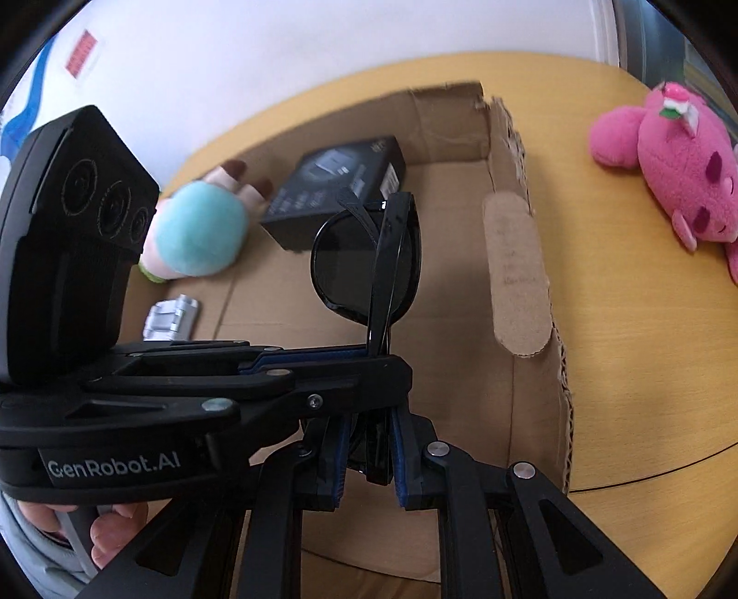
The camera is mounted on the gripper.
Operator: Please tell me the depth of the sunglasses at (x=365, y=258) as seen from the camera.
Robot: 12.6cm
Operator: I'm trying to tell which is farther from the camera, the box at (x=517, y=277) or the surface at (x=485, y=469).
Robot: the box at (x=517, y=277)
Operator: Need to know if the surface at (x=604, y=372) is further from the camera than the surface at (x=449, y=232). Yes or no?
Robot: no
